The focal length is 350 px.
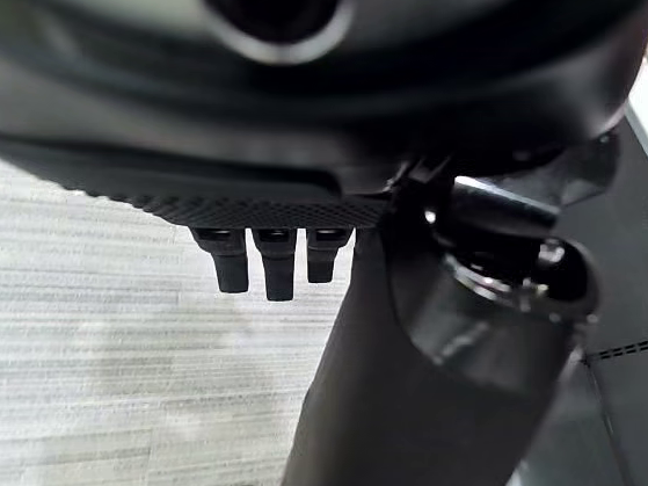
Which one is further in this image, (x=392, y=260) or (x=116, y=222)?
(x=116, y=222)

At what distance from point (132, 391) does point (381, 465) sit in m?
0.513

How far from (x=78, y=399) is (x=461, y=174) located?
0.577 m

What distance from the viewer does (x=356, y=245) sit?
0.087 meters

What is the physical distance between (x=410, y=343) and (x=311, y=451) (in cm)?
5.0

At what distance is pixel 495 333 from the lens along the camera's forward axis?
0.063m

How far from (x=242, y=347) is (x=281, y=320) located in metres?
0.074

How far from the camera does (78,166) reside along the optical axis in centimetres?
5.9

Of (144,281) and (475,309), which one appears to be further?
(144,281)

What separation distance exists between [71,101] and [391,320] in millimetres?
63

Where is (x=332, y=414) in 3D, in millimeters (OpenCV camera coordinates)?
(2, 44, 87)

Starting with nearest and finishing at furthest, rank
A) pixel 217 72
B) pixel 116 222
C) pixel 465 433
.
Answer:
pixel 217 72, pixel 465 433, pixel 116 222

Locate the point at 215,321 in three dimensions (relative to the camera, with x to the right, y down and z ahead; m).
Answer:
(-0.171, 0.124, 0.543)

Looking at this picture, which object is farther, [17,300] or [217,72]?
[17,300]

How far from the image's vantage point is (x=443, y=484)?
0.248ft

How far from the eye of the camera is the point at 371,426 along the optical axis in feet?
0.257

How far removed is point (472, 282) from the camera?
0.063m

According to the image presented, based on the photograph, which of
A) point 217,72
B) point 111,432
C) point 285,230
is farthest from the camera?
point 111,432

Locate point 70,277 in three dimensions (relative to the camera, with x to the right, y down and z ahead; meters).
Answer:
(-0.375, 0.052, 0.519)

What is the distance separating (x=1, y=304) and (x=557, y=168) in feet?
2.139

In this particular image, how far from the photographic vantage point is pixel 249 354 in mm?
538

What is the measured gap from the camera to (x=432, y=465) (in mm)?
75

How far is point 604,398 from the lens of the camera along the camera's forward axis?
53.2 cm
